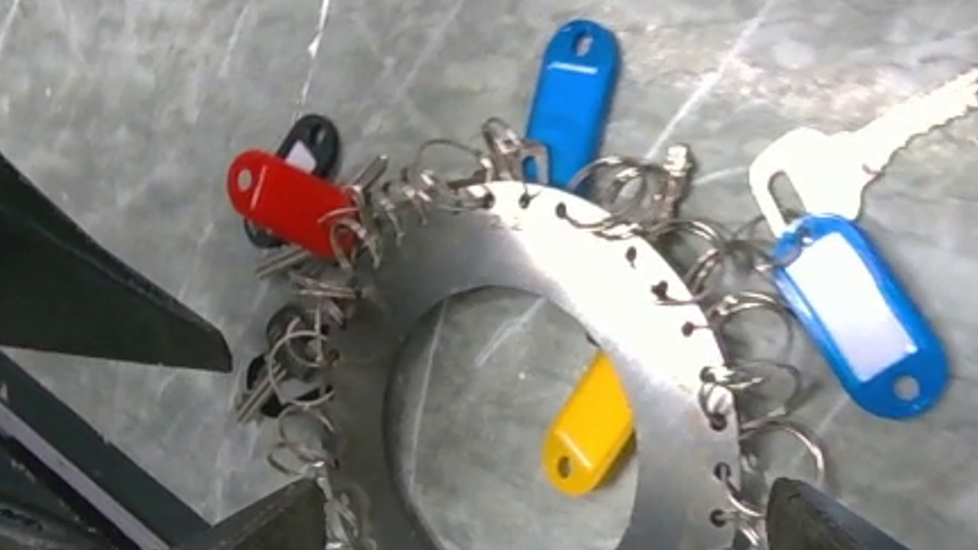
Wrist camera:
**Between the yellow key located at (592, 433) and the silver key located at (827, 168), which would max() with key set to pixel x return, the yellow key located at (592, 433) or the silver key located at (827, 168)?
A) the yellow key B) the silver key**
B

**For the slowest grab of the blue tag located at (884, 349), should the gripper parked at the left or right edge of the picture be used?
A) right B) left**
B

**After rotating the frame by 180°, which direction from the grey metal disc located at (521, 247), left or right, would you look to find the silver key located at (827, 168)?
A) right B) left**
B

**In the horizontal range covered by the red key located at (299, 207) and the blue tag located at (884, 349), is the blue tag located at (884, 349) at the left or right end?
A) left B) right**
B

**Which is horizontally closer to the image's right edge, the yellow key located at (592, 433) or the red key located at (299, 207)?
A) the red key B) the yellow key**
B

